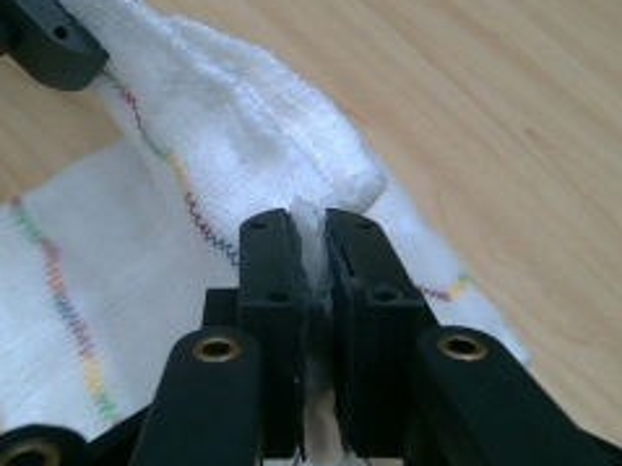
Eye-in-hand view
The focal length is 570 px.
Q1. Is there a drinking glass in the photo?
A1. No, there is no drinking glass in view.

Q2. How far apart, point to point, are the spot at <363, 287> and the spot at <579, 279> (centimeters)?
A2. distance from the spot at <363, 287> to the spot at <579, 279> is roughly 16.7 cm

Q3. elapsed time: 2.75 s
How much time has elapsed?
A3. 2.75 s

Q4. Camera distance of the cloth @ <230, 126> (centimeters)?
A4. Measured from the camera, the cloth @ <230, 126> is 11.4 cm away.

Q5. Between the cloth @ <230, 126> and the spot at <446, 313>, how far is it (centimeters)?
A5. Straight-line distance, the spot at <446, 313> to the cloth @ <230, 126>: 11.5 cm.

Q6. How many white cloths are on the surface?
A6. One

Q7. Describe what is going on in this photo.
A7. A black gripper in the foreground is pinching part of a white cloth with multicolored zigzag stitching. The cloth lies folded on a light wood-grain surface. Part of another black device reaches in at the top left and touches the cloth.

